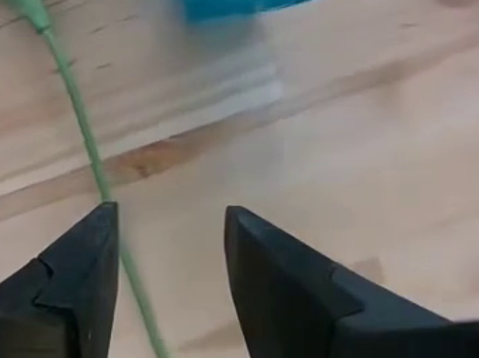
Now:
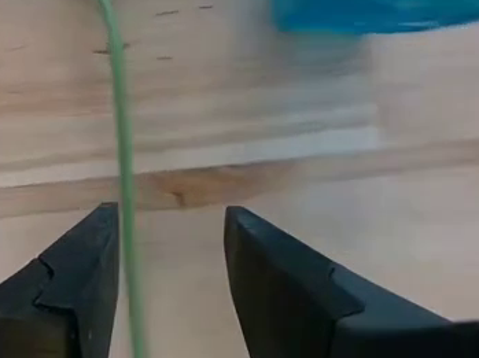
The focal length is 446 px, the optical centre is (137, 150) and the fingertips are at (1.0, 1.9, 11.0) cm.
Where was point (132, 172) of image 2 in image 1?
[100, 160]
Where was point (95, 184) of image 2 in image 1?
[74, 175]
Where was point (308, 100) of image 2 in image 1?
[222, 73]
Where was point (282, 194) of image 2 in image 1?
[219, 148]
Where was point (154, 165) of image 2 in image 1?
[115, 150]
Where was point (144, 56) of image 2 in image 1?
[88, 68]
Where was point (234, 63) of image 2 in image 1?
[158, 58]
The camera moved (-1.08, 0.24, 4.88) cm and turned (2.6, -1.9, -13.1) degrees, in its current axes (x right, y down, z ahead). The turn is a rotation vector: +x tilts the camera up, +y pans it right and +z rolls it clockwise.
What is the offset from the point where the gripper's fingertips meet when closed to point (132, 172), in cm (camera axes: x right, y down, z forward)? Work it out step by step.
In image 1: (100, 160)
Lens distortion: small
Corrected for the turn = (100, 160) rotated by (-2.6, 1.9, 13.1) degrees = (111, 173)
Shift in x = 111 - 132 = -21 px
Pixels from centre = 111 - 137 = -26 px
Depth = (focal length * move right - pixels from centre * move ahead) / shift = (446 * (-1.08) - (-26) * 4.88) / (-21) = (-481.68 - (-126.88)) / (-21) = -354.8 / (-21) = 16.9 cm
Right of the camera = (x - centre x) * depth / focal length = (132 - 137) * 16.9 / 446 = -0.2 cm
Down from the camera = (y - centre y) * depth / focal length = (172 - 150) * 16.9 / 446 = 0.8 cm
From the fingertips = (right, down, depth) - fingertips = (-0.2, 0.8, 16.9) - (1.0, 1.9, 11.0) = (-1.2, -1.1, 5.9) cm
Would the fingertips close on that exact spot? no
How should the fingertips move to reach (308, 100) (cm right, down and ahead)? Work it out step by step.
In image 1: (222, 73)
Lens distortion: small
Corrected for the turn = (222, 73) rotated by (-2.6, 1.9, 13.1) degrees = (250, 116)
Shift in x = 250 - 308 = -58 px
Pixels from centre = 250 - 137 = 113 px
Depth = (focal length * move right - pixels from centre * move ahead) / shift = (446 * (-1.08) - 113 * 4.88) / (-58) = (-481.68 - 551.44) / (-58) = -1033.12 / (-58) = 17.8 cm
Right of the camera = (x - centre x) * depth / focal length = (308 - 137) * 17.8 / 446 = 6.8 cm
Down from the camera = (y - centre y) * depth / focal length = (100 - 150) * 17.8 / 446 = -2.0 cm
From the fingertips = (right, down, depth) - fingertips = (6.8, -2.0, 17.8) - (1.0, 1.9, 11.0) = (5.8, -3.9, 6.8) cm
Would the fingertips close on that exact spot? no
